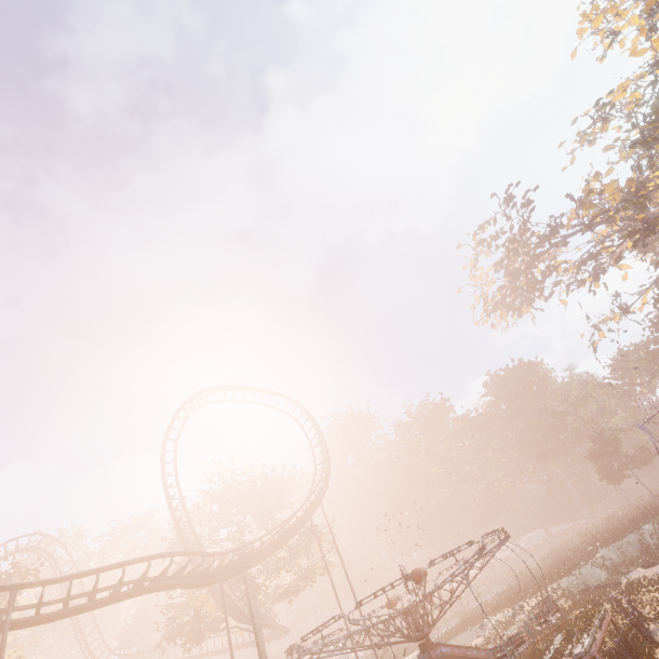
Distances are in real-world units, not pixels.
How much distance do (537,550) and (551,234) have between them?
77677 millimetres

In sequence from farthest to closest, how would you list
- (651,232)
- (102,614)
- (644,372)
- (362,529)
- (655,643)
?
1. (362,529)
2. (644,372)
3. (102,614)
4. (651,232)
5. (655,643)

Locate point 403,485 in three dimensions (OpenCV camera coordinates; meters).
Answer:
(14.28, 29.90, 66.27)

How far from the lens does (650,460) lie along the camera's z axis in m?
41.5

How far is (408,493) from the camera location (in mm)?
71025

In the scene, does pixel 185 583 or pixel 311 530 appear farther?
pixel 311 530

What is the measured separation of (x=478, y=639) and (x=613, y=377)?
54604mm

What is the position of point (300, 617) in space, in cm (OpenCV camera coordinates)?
(-618, 6346, 7687)

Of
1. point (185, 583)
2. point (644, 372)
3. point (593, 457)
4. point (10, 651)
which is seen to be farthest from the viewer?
point (644, 372)

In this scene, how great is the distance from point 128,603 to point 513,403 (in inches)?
3211

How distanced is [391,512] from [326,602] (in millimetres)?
28341

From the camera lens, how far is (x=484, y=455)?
68.9 m

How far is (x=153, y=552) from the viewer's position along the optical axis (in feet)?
256

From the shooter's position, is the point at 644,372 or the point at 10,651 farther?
the point at 644,372

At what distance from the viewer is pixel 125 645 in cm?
5015

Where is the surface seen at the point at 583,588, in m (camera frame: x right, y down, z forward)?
(15.10, 15.32, 20.40)

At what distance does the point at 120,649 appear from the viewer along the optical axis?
163ft

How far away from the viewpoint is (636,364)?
2306 inches

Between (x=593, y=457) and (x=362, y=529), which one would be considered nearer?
(x=593, y=457)

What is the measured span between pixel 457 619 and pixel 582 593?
24664 millimetres

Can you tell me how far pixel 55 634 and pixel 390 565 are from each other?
190ft

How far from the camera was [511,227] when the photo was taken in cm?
2735

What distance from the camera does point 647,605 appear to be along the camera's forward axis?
1262 cm
